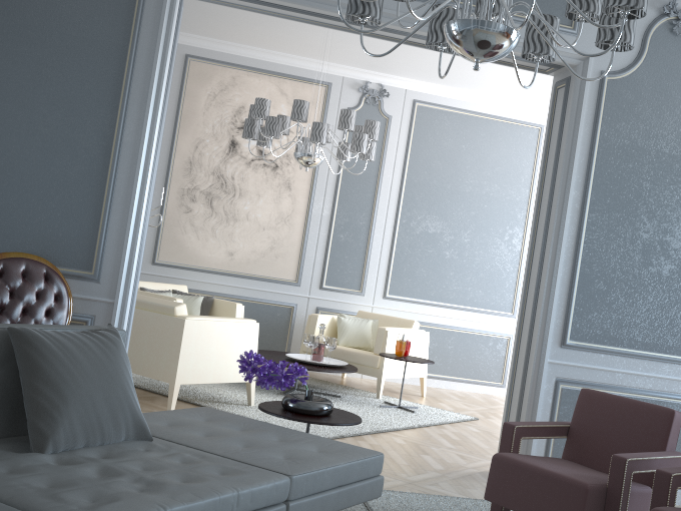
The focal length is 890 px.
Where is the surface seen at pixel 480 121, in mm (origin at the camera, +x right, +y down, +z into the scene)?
(1301, -1245, 8196)

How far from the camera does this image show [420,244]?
8.12 meters

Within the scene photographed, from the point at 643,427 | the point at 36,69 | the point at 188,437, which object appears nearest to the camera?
the point at 188,437

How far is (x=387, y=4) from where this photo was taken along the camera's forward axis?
432cm

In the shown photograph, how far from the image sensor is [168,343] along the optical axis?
206 inches

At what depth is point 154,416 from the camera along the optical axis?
313 cm

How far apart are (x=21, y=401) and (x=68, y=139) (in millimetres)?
1808

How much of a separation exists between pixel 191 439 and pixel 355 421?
812 mm

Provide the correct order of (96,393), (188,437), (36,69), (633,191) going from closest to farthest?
(96,393)
(188,437)
(36,69)
(633,191)

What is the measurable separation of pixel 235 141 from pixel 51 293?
4101 millimetres

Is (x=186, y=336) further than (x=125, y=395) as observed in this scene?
Yes

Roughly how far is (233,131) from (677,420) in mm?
5248

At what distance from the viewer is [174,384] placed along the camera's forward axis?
5.14 m

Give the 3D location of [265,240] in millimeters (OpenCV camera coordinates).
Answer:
(-655, -129, 7886)

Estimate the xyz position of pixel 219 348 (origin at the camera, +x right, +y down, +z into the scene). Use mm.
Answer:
(-727, 560, 5427)

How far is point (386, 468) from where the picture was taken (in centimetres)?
451

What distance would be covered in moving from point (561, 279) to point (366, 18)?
2115 mm

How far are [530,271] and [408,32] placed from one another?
4.62ft

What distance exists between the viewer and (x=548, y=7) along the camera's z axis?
4463 mm

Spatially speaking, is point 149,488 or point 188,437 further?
point 188,437

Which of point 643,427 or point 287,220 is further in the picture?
point 287,220

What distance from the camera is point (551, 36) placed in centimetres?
283

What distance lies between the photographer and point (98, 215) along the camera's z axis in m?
4.12
